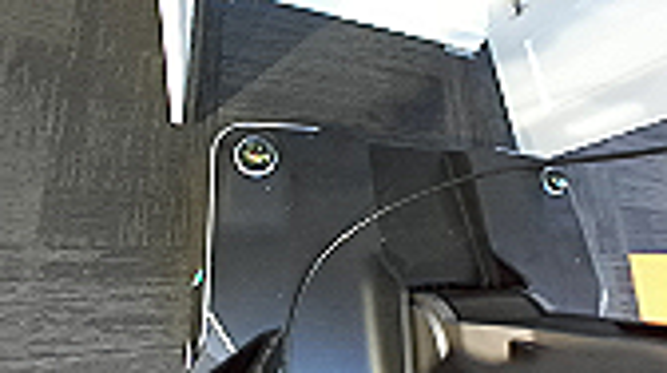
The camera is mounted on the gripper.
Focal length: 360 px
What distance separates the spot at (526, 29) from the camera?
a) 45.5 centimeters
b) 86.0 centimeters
b
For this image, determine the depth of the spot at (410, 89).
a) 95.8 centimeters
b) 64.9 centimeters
a
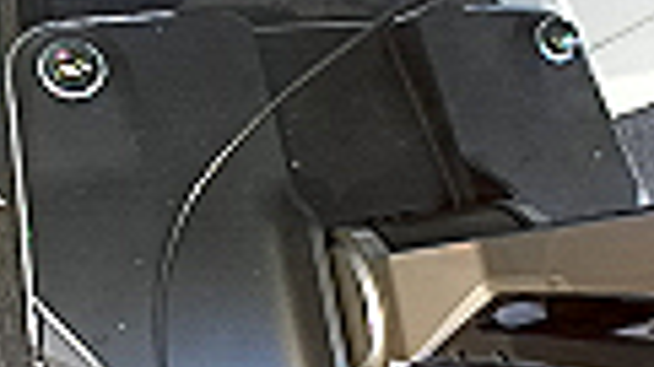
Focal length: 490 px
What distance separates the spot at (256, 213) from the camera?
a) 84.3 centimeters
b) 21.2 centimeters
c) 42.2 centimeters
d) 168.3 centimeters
c
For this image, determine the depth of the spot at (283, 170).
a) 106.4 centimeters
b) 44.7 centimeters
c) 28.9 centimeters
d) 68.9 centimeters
b
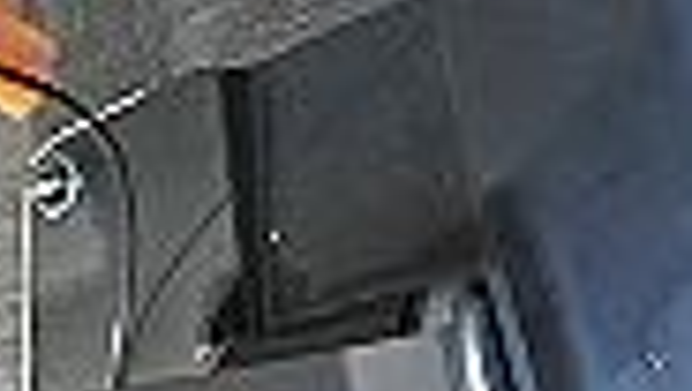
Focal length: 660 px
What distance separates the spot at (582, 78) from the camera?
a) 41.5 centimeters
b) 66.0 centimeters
a
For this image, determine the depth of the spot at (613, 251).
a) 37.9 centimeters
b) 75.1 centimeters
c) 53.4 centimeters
a
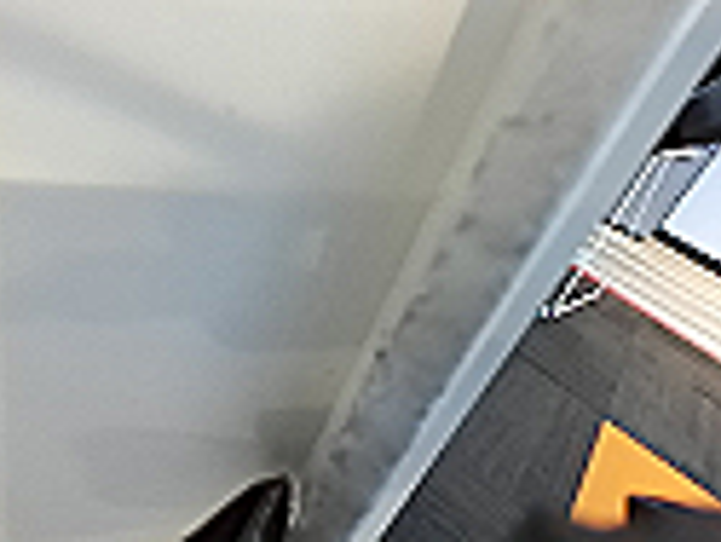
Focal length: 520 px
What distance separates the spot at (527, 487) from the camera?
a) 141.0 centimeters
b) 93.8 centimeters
a
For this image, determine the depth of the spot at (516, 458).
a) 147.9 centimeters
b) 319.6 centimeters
a
